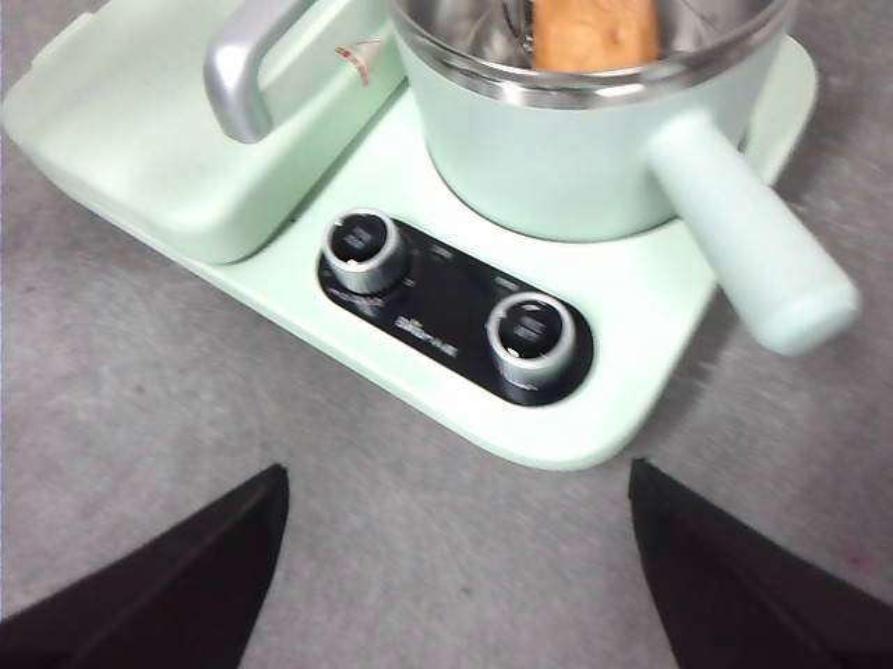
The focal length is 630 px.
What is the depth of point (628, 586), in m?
0.269
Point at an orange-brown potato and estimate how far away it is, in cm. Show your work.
Pixel: (581, 35)
Edge pixels: (535, 36), (657, 36)
Size in the image = 657 - 535 = 122 px
Physical size ≈ 4.6 cm
Distance from the camera = focal length × physical size / size in the image = 630 × 4.6 / 122 = 23.8 cm
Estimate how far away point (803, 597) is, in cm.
7.5
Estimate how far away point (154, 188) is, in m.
0.286
